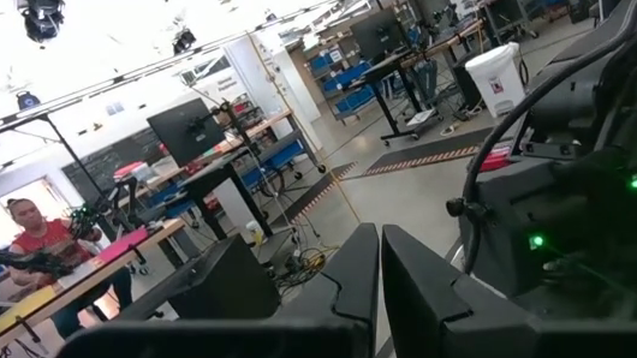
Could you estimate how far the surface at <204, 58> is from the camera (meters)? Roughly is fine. 5.40 m
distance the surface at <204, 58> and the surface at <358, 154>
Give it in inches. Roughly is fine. 99 in
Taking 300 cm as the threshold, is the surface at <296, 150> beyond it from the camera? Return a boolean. True
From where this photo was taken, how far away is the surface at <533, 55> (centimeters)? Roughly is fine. 443 cm
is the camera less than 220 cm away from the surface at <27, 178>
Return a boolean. False
